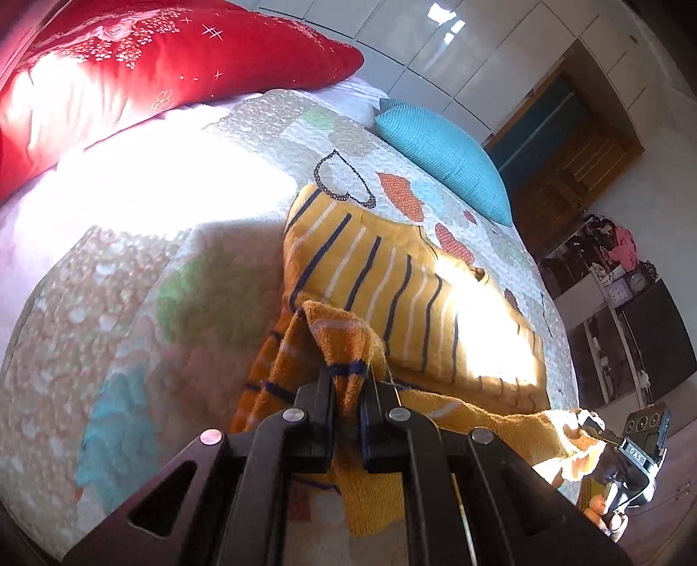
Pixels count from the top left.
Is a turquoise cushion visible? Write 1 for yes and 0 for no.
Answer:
1
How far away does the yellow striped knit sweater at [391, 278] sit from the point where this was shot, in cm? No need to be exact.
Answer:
27 centimetres
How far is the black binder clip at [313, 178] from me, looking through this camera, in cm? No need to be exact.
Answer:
I can't find the black binder clip in this picture.
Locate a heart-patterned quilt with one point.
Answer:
[130, 305]
